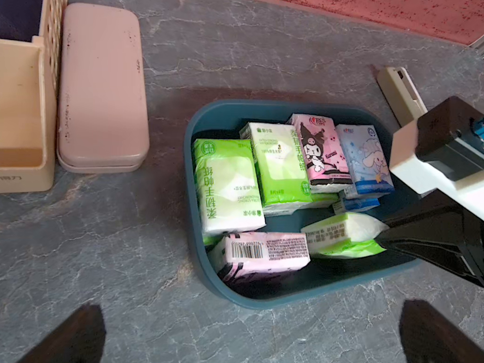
The green packet is positioned to the gripper's right.
Taken left-right from the claw, the slim pink case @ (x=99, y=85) is located 14 centimeters to the left.
In the pointing direction, the distance still to close between the jaws and the green packet is 14 centimeters.
Looking down the gripper's axis, the fingertips are behind the slim pink case by 21 centimeters.
